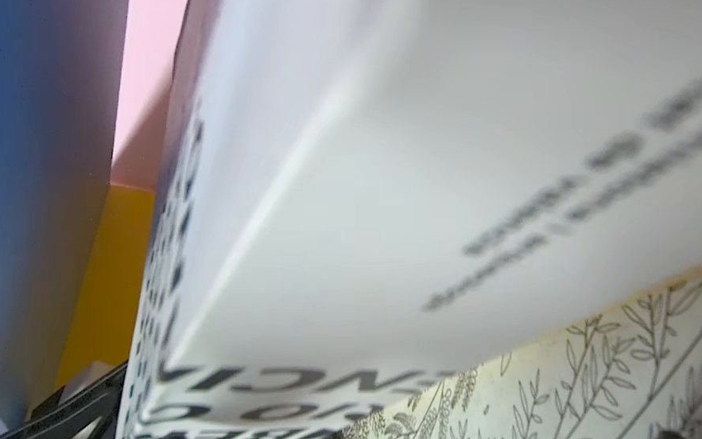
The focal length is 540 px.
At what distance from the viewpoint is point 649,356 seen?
115 millimetres

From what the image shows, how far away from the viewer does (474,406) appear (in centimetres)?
17.1

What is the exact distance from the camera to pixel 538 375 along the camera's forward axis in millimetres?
145

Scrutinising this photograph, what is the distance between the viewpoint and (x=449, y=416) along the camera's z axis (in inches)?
7.19
